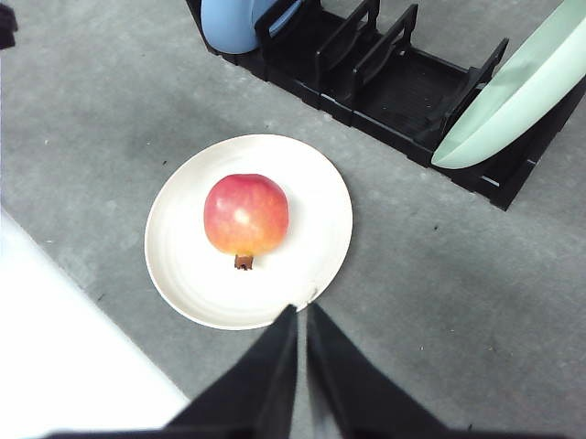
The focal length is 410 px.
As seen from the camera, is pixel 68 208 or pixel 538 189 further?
pixel 68 208

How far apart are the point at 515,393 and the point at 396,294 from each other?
116 mm

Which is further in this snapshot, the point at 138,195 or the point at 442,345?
the point at 138,195

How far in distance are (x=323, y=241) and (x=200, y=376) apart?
16.2 centimetres

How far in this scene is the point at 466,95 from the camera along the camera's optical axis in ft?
1.228

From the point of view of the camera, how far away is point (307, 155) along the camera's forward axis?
1.393 ft

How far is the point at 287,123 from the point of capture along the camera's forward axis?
1.547 feet

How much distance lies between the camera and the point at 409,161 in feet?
1.398

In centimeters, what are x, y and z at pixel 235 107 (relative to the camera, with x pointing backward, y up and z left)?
(-49.2, 13.2, 7.7)

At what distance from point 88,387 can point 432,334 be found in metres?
0.309

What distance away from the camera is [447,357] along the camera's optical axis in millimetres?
342

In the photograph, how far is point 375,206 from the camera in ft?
1.347

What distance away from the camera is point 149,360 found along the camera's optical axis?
14.88 inches

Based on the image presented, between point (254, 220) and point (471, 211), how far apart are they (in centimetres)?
20.4

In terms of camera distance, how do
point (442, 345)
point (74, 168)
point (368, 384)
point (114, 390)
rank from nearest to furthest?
1. point (368, 384)
2. point (442, 345)
3. point (114, 390)
4. point (74, 168)

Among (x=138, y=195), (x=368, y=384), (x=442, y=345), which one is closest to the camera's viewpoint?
(x=368, y=384)

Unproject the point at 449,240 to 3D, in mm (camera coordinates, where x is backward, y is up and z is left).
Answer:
(-384, -20, -137)

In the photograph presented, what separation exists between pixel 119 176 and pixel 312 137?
22.4 cm

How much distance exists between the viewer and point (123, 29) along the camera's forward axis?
1.914 feet

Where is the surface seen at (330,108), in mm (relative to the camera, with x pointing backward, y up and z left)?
(-454, 121, -33)

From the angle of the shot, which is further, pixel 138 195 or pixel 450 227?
pixel 138 195

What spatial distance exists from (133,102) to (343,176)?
11.32 inches

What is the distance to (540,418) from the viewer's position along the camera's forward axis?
1.032ft
